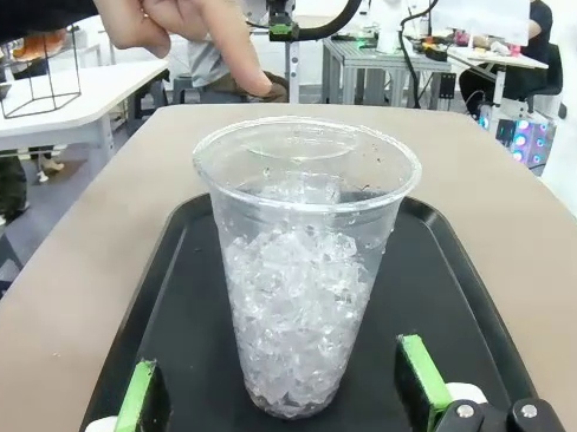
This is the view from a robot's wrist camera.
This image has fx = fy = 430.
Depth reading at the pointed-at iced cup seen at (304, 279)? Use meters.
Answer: 0.16 m
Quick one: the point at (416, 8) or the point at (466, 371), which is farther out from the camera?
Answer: The point at (416, 8)
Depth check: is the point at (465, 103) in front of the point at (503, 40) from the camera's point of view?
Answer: No
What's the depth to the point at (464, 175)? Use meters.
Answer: 0.53 m
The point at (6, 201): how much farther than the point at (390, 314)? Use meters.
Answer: 1.76 m
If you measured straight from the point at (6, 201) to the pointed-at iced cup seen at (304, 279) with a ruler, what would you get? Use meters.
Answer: 2.49 m
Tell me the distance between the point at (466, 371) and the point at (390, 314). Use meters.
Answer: 0.07 m
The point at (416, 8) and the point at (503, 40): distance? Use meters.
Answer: 0.58 m
